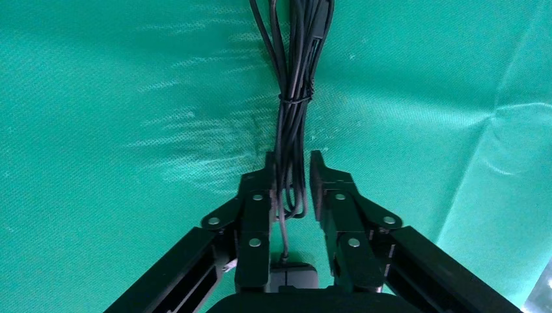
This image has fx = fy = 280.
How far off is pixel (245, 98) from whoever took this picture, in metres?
Close to 0.154 metres.
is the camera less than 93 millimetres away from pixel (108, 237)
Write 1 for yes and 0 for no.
0
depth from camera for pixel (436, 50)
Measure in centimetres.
Depth: 17.2 centimetres.
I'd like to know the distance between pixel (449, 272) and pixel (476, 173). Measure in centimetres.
They're about 17.7 centimetres apart.
